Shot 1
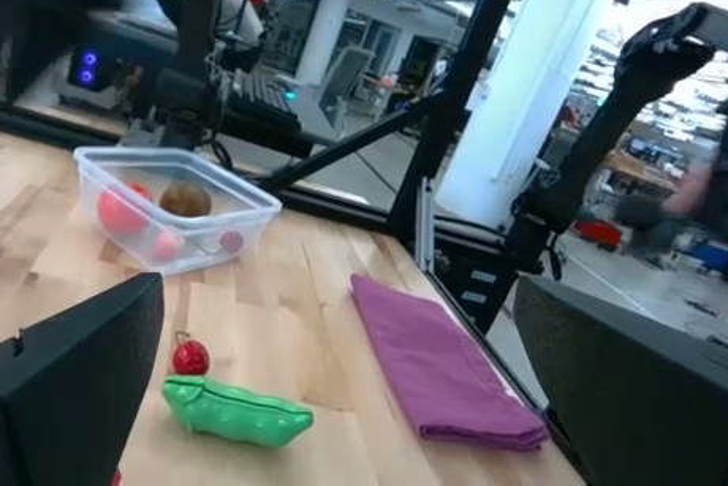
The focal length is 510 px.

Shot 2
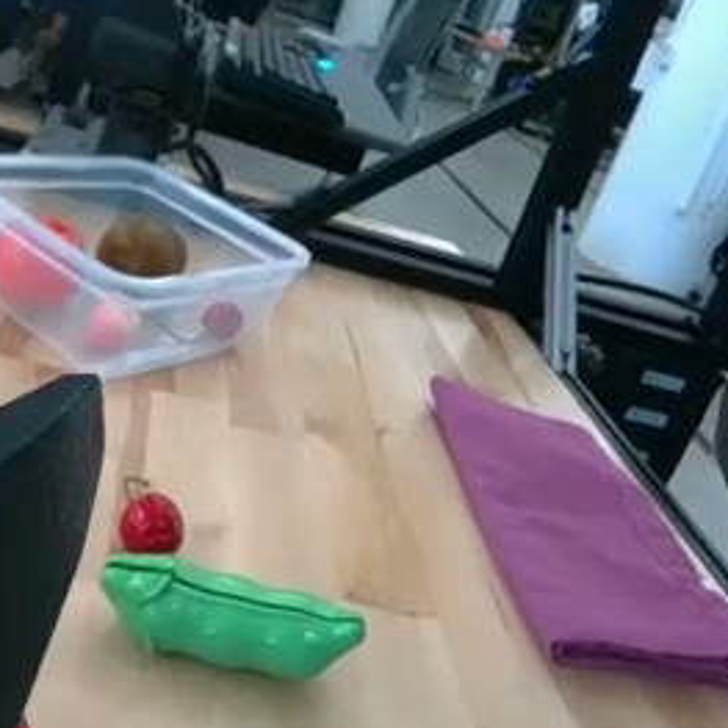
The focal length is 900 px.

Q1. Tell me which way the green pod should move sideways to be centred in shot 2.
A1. Right

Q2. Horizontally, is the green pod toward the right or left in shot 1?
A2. Left

